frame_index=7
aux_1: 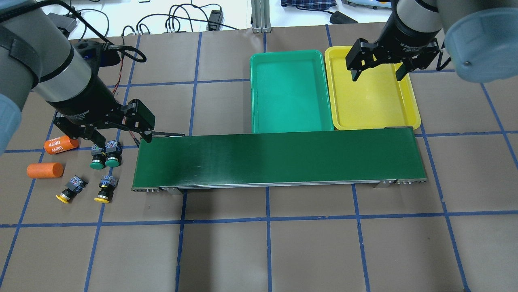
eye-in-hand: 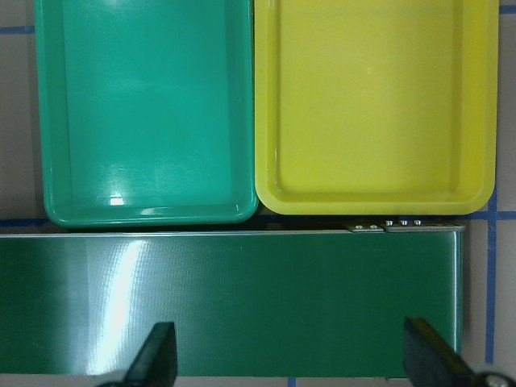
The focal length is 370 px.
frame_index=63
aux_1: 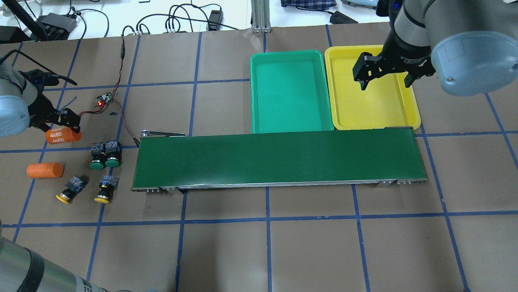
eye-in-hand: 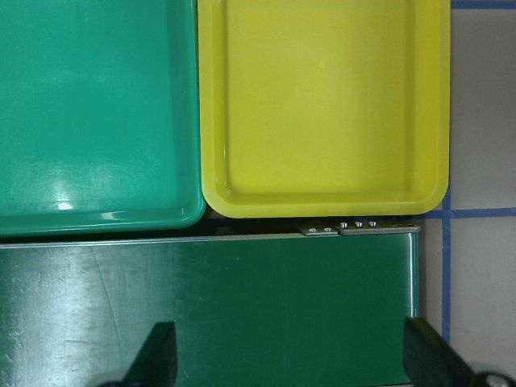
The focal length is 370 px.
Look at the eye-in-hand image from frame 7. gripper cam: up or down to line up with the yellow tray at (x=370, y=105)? up
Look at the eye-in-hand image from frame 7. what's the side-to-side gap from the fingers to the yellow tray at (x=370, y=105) right by 11.7 centimeters
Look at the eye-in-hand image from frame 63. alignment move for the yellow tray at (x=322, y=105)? right by 5.8 centimeters; up by 12.7 centimeters
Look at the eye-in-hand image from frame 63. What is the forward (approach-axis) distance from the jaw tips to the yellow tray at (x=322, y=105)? about 27.6 centimeters
